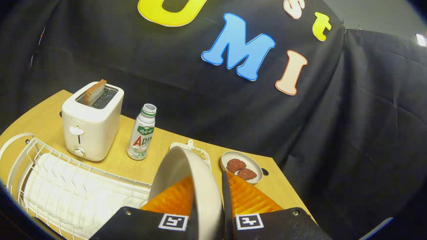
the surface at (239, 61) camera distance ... 754 mm
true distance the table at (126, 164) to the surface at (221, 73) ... 613 mm
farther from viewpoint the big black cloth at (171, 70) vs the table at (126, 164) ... the big black cloth
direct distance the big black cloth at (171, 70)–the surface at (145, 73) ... 114 mm
